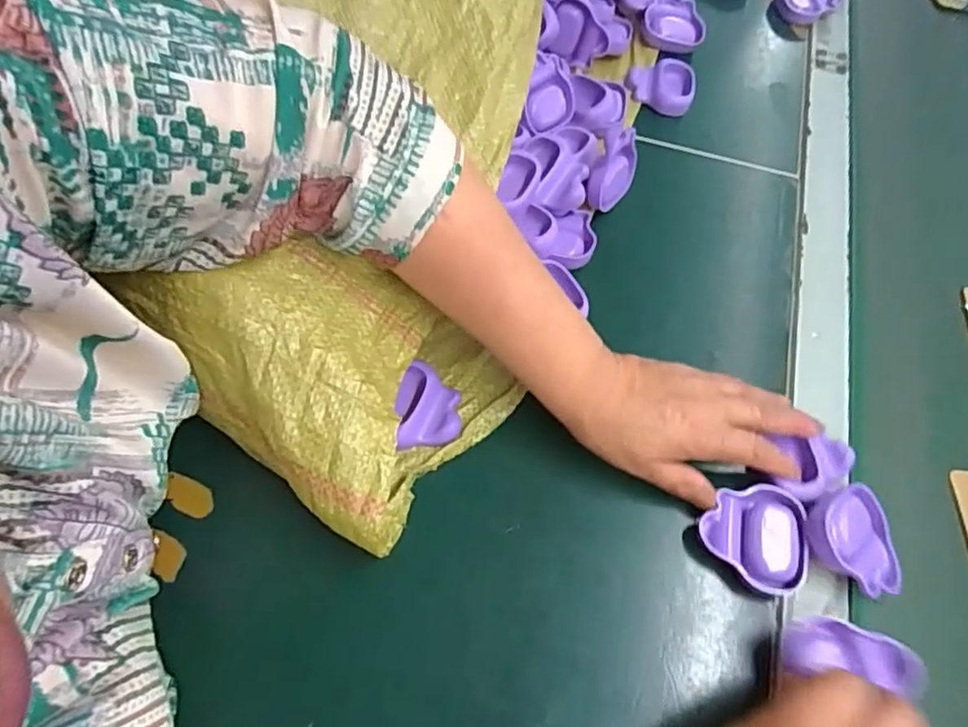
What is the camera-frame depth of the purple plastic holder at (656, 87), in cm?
59.9
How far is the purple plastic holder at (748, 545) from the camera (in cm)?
37.3
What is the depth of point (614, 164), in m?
0.484
